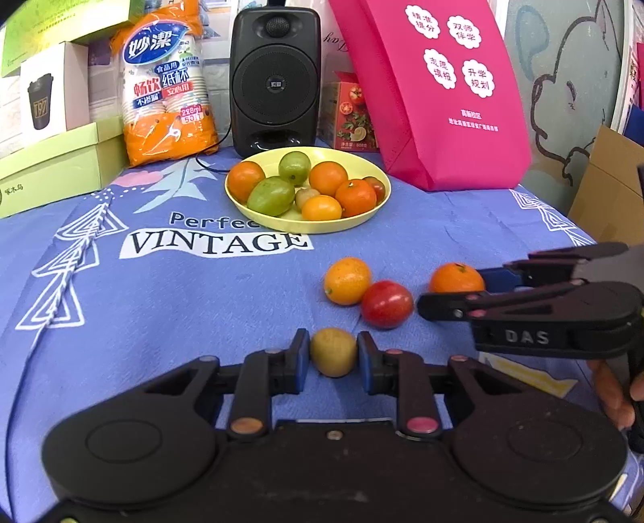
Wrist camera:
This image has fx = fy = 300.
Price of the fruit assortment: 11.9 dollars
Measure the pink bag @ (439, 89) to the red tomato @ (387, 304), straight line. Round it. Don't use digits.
Thirty-four centimetres

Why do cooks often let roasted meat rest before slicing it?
Resting helps the meat hold on to more of its juices when it is cut.

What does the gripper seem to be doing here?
Picking up fruit

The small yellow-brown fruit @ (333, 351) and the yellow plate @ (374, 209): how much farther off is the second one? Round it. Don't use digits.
Fourteen centimetres

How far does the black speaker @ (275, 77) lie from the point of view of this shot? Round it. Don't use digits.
Thirty-four centimetres

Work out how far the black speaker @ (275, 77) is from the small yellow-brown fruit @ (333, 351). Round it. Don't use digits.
Thirty-six centimetres

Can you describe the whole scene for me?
A black gripper reaches over a table with a blue printed cloth, where a plate of mixed fruit sits with a few more pieces lying in front of it. Behind the plate are a speaker, a pack of cups, some boxes and a bright pink bag. A second black gripper comes in from the right, with part of a hand visible near it.

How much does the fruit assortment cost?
11.9 dollars

